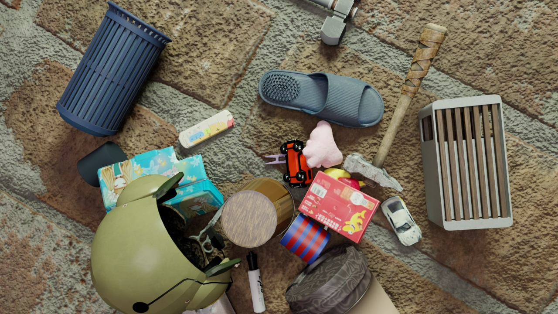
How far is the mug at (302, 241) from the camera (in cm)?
81.3
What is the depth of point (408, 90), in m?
0.729
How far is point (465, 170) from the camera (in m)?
0.692
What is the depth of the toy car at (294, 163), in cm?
82.0
